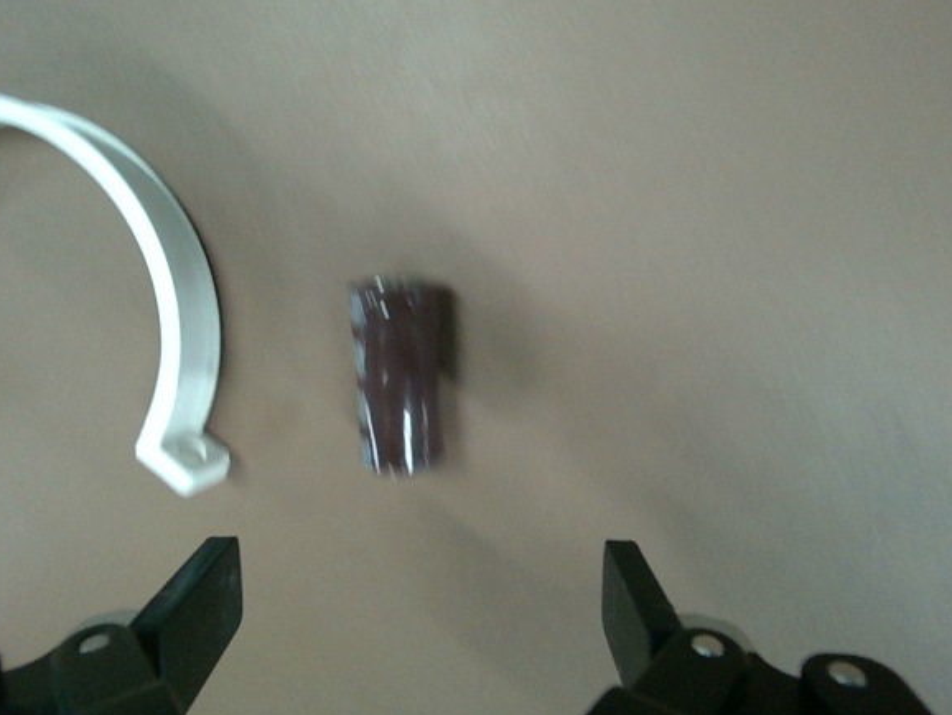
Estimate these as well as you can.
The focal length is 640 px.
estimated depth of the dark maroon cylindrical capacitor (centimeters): 20.3
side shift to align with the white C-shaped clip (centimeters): 8.6 to the left
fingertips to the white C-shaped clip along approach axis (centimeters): 5.7
